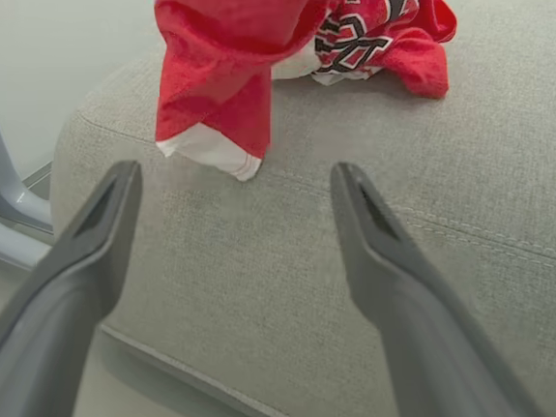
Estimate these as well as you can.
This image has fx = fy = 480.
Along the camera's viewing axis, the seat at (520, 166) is 31 cm out.
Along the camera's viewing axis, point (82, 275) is 7 cm out.
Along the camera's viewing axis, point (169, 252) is 36 cm out.
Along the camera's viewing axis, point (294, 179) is 32 cm out.
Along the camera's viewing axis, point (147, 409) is 53 cm out.
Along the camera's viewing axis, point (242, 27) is 20 cm out.
